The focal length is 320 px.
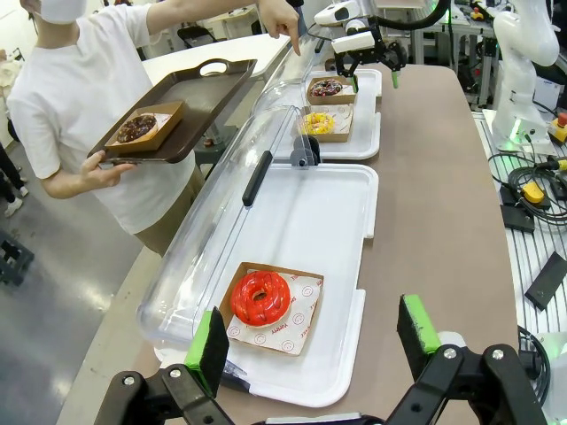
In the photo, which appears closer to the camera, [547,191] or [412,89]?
[547,191]

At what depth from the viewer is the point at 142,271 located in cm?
179.3

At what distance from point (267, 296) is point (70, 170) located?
53.3cm

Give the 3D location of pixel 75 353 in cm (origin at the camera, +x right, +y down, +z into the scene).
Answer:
(-118.2, 78.6, 145.7)

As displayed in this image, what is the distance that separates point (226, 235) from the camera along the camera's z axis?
1.212 ft

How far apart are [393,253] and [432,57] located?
2.79 m

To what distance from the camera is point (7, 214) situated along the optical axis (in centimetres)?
268.9

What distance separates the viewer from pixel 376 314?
1.478 feet

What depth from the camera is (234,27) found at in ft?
11.77

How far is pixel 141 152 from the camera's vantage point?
22.71 inches

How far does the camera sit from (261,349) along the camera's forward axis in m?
0.45

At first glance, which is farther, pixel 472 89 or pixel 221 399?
pixel 472 89

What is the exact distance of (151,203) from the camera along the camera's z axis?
788mm

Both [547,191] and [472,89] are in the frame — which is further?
[472,89]

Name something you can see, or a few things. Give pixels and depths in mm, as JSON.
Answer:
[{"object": "red donut", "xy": [261, 297], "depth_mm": 477}]

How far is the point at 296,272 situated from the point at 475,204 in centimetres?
36.8

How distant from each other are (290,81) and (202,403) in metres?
0.61

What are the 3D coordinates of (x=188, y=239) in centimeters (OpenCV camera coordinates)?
(-11.7, 2.9, 39.1)
